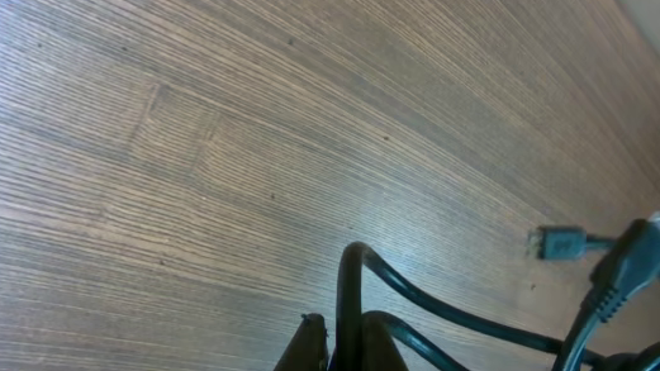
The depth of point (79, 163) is 22.2 centimetres.
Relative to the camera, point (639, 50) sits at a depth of 44.9 centimetres.
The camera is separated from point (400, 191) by 32.4 centimetres.
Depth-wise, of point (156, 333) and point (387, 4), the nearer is point (156, 333).
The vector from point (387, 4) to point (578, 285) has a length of 39.3 centimetres.
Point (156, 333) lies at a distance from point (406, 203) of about 19.9 centimetres.
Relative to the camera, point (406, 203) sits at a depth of 32.8 centimetres.
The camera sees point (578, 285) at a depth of 46.7 centimetres.
